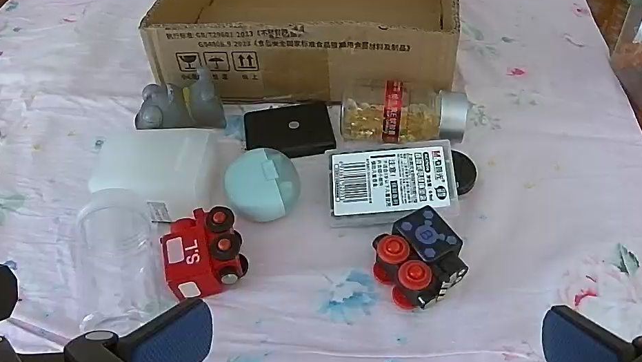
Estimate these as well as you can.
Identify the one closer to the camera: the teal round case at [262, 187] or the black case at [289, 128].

teal round case

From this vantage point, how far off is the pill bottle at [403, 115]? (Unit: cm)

36.6

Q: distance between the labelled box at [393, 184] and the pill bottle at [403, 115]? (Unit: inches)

2.2

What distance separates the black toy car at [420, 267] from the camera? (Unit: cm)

29.4

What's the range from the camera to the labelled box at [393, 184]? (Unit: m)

0.345

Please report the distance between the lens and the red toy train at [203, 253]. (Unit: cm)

29.4

